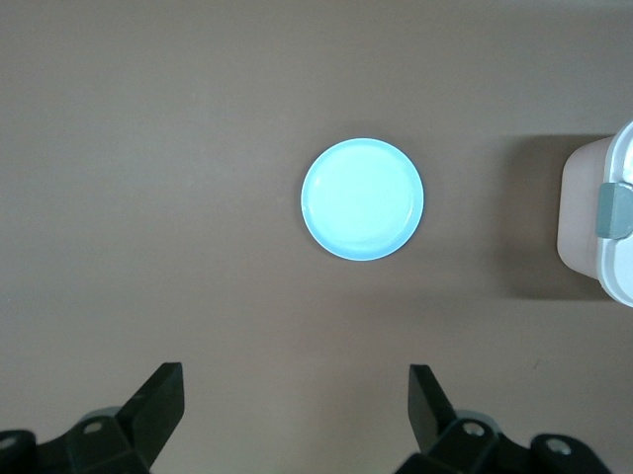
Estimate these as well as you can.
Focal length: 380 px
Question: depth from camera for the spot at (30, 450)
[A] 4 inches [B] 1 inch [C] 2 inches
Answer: A

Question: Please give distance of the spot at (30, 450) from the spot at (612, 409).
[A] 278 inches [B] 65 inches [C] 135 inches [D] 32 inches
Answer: D

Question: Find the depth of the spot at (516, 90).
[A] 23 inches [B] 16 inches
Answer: A

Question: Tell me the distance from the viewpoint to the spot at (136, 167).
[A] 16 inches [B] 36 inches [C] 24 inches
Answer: C

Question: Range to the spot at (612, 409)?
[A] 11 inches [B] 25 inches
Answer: B

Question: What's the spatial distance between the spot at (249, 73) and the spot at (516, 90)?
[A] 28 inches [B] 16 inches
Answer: B

